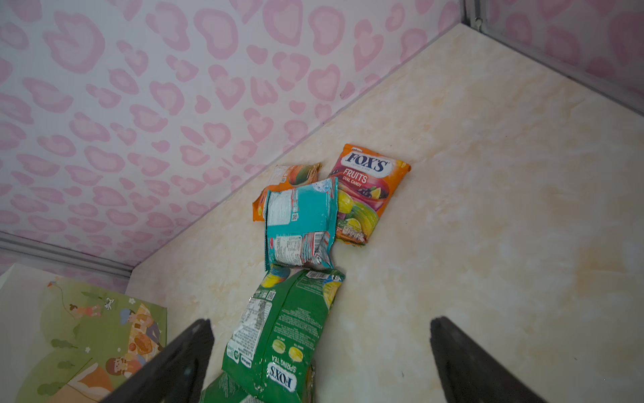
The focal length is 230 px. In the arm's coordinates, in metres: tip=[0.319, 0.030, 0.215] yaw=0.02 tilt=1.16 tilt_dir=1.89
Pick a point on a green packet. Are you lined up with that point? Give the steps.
Green packet: pixel (278, 331)
Where the gripper would land if lowered straight down: (428, 352)
Error right in the picture ~ -0.157 m
Error up in the picture ~ 0.023 m
Picture right, in the arm's axes = (cos(yaw), sin(yaw)) = (cos(0.02), sin(0.02)) = (1.000, 0.020)
Picture up, in the arm's axes = (-sin(yaw), cos(yaw)) = (-0.020, 1.000)
Move = error right * picture right + error up * picture up = -0.157 * (1.000, 0.020) + 0.023 * (-0.020, 1.000) = (-0.157, 0.020) m
Goal = tip + move = (0.319, 0.030) + (-0.157, 0.020) = (0.162, 0.050) m
Length of the move = sqrt((-0.157)**2 + 0.020**2) = 0.158 m
Lined up (within 0.02 m)? 0.158 >= 0.02, so no
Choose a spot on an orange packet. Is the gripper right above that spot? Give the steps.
Orange packet: pixel (292, 176)
Where the gripper would land if lowered straight down: (428, 352)
Error right in the picture ~ -0.171 m
Error up in the picture ~ 0.279 m
Picture right, in the arm's axes = (cos(yaw), sin(yaw)) = (cos(0.02), sin(0.02)) = (1.000, 0.020)
Picture up, in the arm's axes = (-sin(yaw), cos(yaw)) = (-0.020, 1.000)
Move = error right * picture right + error up * picture up = -0.171 * (1.000, 0.020) + 0.279 * (-0.020, 1.000) = (-0.177, 0.276) m
Goal = tip + move = (0.319, 0.030) + (-0.177, 0.276) = (0.142, 0.306) m
Length of the move = sqrt((-0.177)**2 + 0.276**2) = 0.328 m
Lined up (within 0.02 m)? 0.328 >= 0.02, so no
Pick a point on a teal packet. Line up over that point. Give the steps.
Teal packet: pixel (299, 220)
Where the gripper would land if lowered straight down: (428, 352)
Error right in the picture ~ -0.146 m
Error up in the picture ~ 0.176 m
Picture right, in the arm's axes = (cos(yaw), sin(yaw)) = (cos(0.02), sin(0.02)) = (1.000, 0.020)
Picture up, in the arm's axes = (-sin(yaw), cos(yaw)) = (-0.020, 1.000)
Move = error right * picture right + error up * picture up = -0.146 * (1.000, 0.020) + 0.176 * (-0.020, 1.000) = (-0.150, 0.173) m
Goal = tip + move = (0.319, 0.030) + (-0.150, 0.173) = (0.169, 0.203) m
Length of the move = sqrt((-0.150)**2 + 0.173**2) = 0.229 m
Already lined up (within 0.02 m)? 0.229 >= 0.02, so no
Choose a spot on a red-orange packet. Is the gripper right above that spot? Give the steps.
Red-orange packet: pixel (366, 188)
Where the gripper would land if lowered straight down: (428, 352)
Error right in the picture ~ -0.033 m
Error up in the picture ~ 0.202 m
Picture right, in the arm's axes = (cos(yaw), sin(yaw)) = (cos(0.02), sin(0.02)) = (1.000, 0.020)
Picture up, in the arm's axes = (-sin(yaw), cos(yaw)) = (-0.020, 1.000)
Move = error right * picture right + error up * picture up = -0.033 * (1.000, 0.020) + 0.202 * (-0.020, 1.000) = (-0.037, 0.201) m
Goal = tip + move = (0.319, 0.030) + (-0.037, 0.201) = (0.282, 0.231) m
Length of the move = sqrt((-0.037)**2 + 0.201**2) = 0.204 m
Lined up (within 0.02 m)? 0.204 >= 0.02, so no
